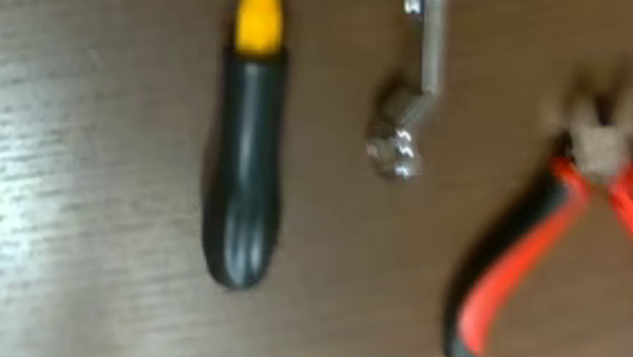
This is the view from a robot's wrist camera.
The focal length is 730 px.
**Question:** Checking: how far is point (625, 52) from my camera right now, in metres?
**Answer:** 0.230

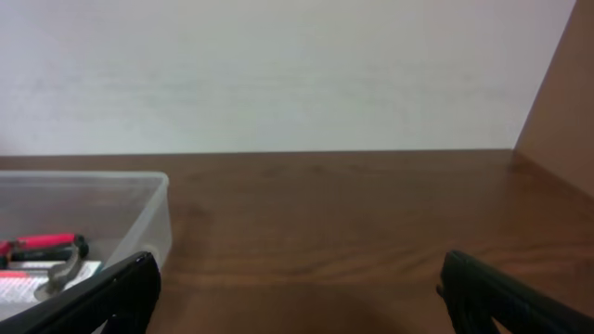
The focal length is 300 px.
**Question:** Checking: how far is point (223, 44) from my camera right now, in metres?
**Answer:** 0.543

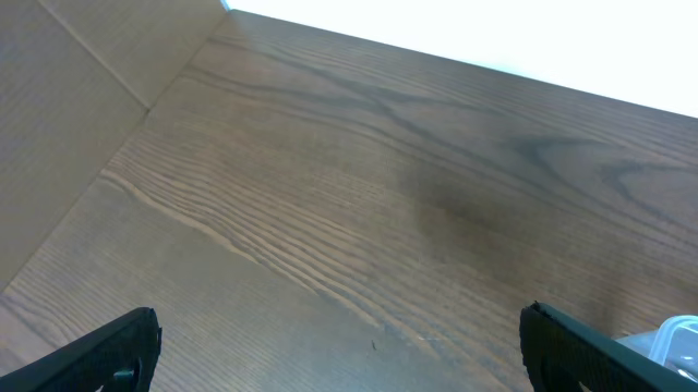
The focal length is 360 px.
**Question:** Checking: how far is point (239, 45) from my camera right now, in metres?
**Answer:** 0.566

